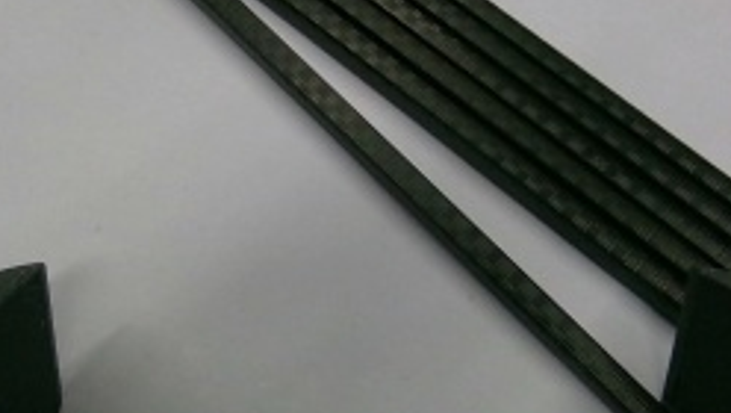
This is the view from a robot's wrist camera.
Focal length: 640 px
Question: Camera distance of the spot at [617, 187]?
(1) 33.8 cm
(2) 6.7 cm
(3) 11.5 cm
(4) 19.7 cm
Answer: (3) 11.5 cm

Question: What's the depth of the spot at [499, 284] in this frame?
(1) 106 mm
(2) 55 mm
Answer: (1) 106 mm

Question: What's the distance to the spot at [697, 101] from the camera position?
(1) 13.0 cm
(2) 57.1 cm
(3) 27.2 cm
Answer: (1) 13.0 cm

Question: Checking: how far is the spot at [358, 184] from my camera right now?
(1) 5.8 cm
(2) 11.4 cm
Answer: (2) 11.4 cm

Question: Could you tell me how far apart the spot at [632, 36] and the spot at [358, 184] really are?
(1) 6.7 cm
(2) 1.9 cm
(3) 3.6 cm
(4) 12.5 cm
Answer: (1) 6.7 cm

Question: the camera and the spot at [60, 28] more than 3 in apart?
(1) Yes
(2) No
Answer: (1) Yes

